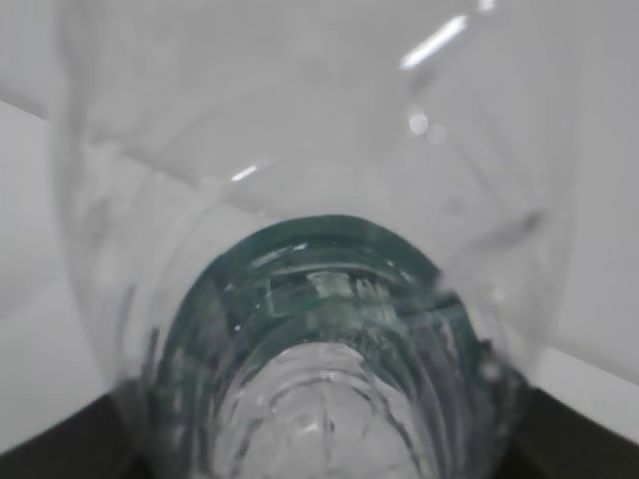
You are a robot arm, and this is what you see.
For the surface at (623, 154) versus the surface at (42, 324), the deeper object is the surface at (623, 154).
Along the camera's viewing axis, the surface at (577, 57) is 36 centimetres out.
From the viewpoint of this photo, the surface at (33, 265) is 36 centimetres away.
